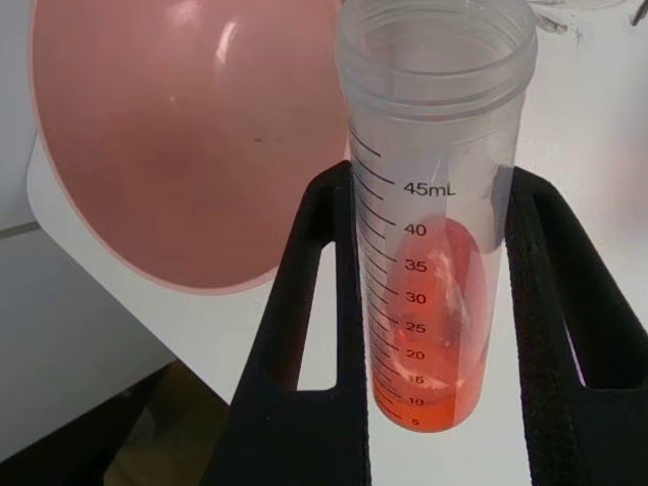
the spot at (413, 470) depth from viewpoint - 0.321 m
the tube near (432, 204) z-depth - 0.108 m
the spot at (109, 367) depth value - 0.785 m
